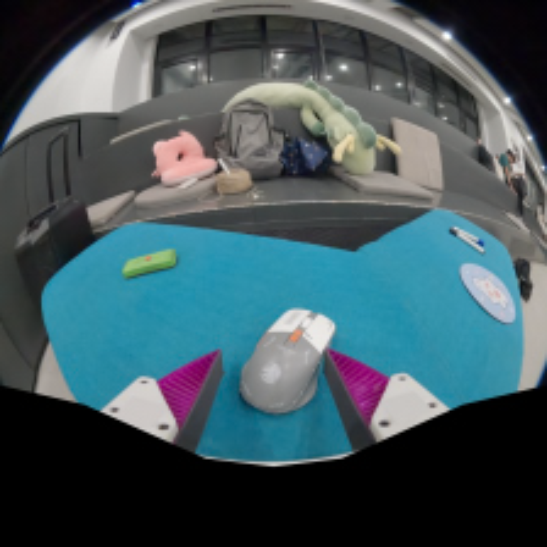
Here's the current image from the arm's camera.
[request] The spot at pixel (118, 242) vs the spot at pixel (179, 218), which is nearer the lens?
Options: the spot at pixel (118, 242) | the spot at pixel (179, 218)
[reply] the spot at pixel (118, 242)
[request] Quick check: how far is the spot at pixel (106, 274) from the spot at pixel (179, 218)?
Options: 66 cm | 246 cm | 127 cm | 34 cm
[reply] 34 cm
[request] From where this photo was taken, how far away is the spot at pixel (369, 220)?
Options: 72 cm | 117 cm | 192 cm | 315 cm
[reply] 72 cm
